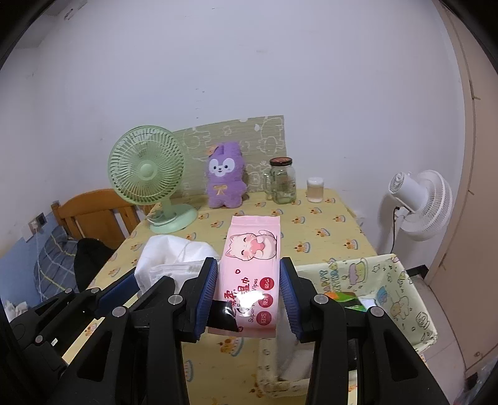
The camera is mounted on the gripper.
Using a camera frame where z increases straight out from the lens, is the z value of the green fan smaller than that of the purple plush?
yes
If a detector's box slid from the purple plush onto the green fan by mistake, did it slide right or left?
left
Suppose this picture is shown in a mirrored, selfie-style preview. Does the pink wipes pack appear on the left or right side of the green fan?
left
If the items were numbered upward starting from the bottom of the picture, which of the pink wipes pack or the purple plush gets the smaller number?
the pink wipes pack
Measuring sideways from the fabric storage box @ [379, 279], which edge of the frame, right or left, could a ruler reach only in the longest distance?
left
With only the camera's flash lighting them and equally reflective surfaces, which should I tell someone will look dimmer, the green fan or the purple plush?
the purple plush
